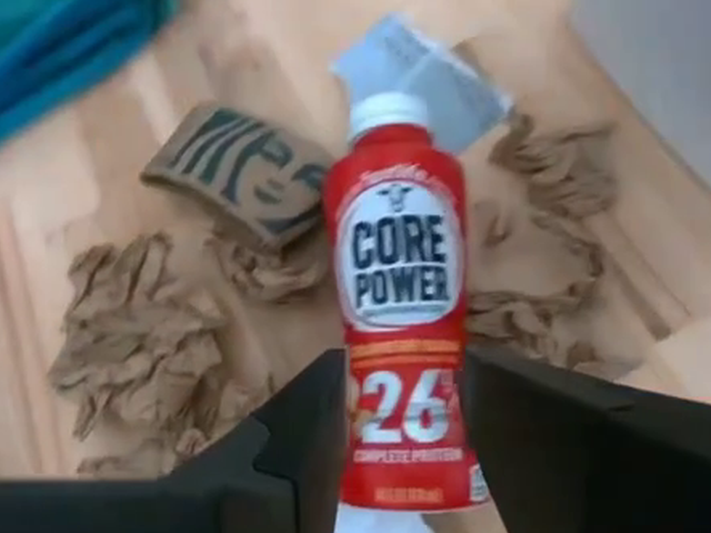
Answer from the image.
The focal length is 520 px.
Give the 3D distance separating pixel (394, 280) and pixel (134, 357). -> 142mm
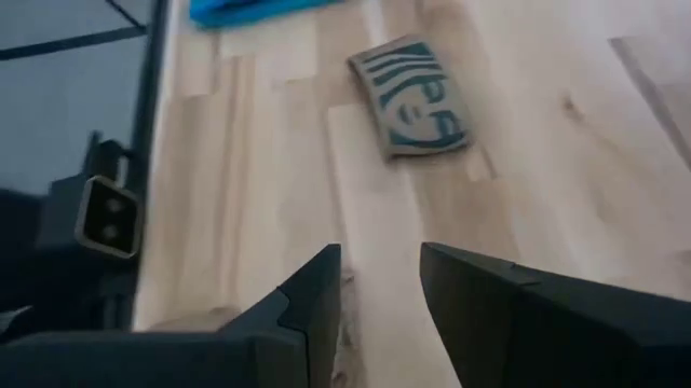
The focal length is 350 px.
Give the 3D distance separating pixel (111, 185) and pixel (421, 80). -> 215mm
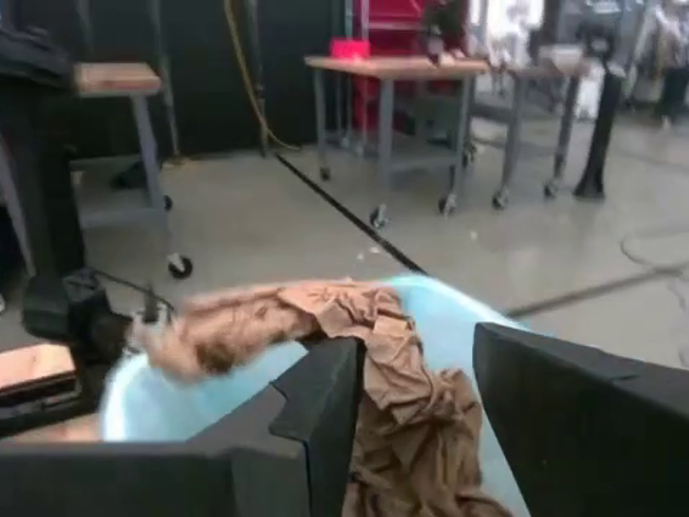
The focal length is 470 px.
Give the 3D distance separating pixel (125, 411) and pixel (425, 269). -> 2404mm
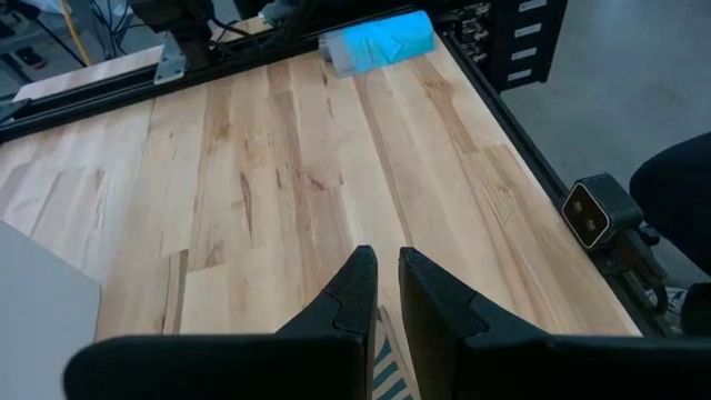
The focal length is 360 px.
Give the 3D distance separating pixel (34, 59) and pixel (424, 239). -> 3332mm
